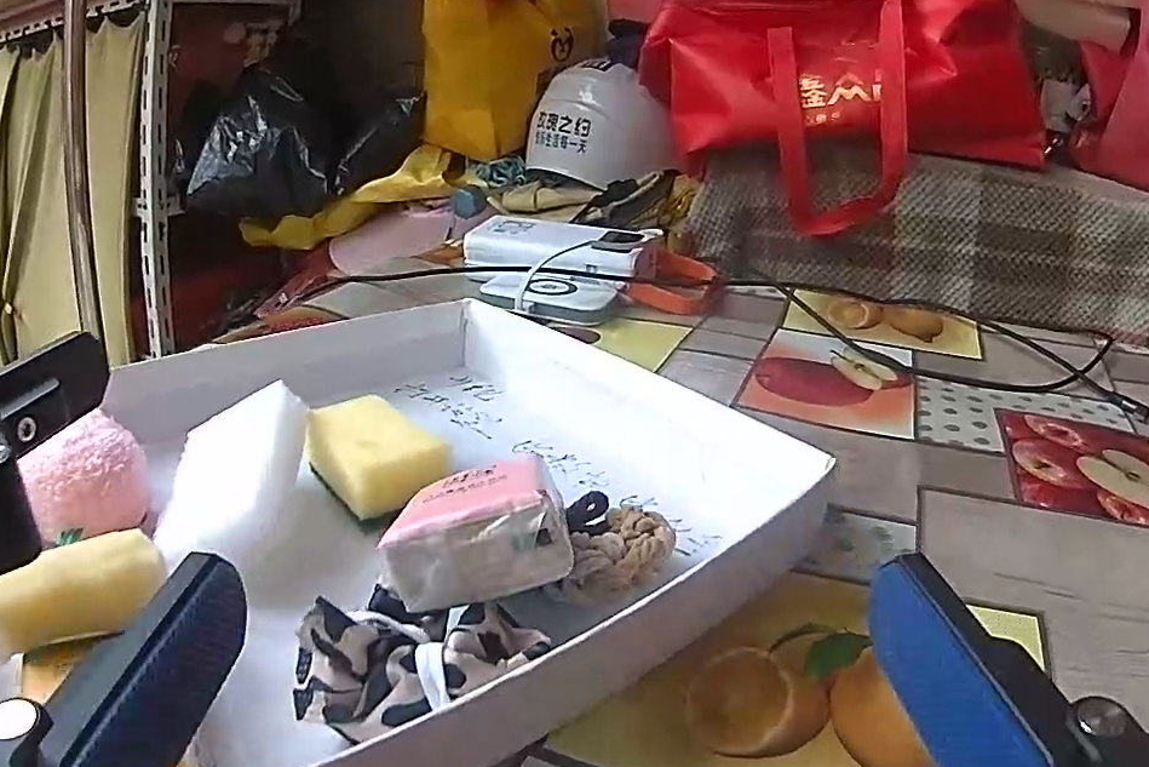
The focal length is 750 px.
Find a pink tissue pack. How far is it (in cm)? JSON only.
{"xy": [481, 534], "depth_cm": 20.1}
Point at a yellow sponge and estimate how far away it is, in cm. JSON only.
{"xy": [373, 458], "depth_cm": 27.8}
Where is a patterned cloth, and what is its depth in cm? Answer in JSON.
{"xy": [380, 665], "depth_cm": 17.2}
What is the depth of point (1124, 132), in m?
0.556
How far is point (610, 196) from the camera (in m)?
0.856
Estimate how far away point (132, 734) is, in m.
0.069
